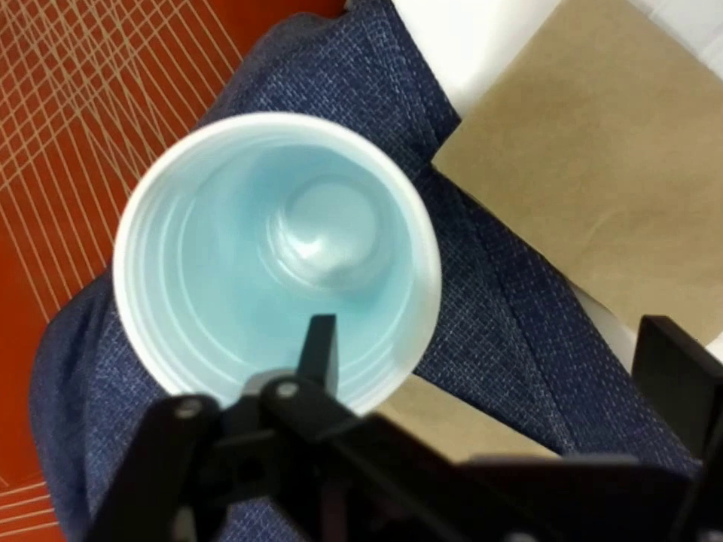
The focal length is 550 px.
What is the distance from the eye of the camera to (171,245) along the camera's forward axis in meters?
0.183

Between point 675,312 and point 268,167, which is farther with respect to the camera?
point 675,312

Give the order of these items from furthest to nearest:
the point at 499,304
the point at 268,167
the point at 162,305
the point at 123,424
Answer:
the point at 123,424 > the point at 499,304 > the point at 268,167 > the point at 162,305

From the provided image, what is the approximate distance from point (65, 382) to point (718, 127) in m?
0.589

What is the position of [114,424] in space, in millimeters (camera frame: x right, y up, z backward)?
(-137, -86, -313)

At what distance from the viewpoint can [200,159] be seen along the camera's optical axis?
0.569 feet

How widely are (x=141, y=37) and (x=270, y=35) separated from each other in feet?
0.894

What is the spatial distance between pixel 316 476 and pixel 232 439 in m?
0.022

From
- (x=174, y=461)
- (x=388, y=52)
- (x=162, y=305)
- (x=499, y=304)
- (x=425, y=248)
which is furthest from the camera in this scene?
(x=499, y=304)

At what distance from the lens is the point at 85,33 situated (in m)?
0.519

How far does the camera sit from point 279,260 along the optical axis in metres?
0.269

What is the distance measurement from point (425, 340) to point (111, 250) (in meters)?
0.485

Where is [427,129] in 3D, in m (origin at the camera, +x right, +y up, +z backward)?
(0.031, 0.066, -0.255)

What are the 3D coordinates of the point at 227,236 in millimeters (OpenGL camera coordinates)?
(-54, 14, -224)

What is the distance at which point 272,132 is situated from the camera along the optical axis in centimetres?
16.7

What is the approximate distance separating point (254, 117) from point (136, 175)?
432 mm

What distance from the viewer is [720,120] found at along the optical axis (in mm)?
238

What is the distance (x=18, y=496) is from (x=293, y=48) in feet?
2.106

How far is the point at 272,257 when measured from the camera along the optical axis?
0.264m

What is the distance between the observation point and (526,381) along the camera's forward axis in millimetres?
281

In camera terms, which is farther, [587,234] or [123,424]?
[123,424]

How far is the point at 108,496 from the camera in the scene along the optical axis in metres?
0.086

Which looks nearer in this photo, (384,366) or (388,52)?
(384,366)
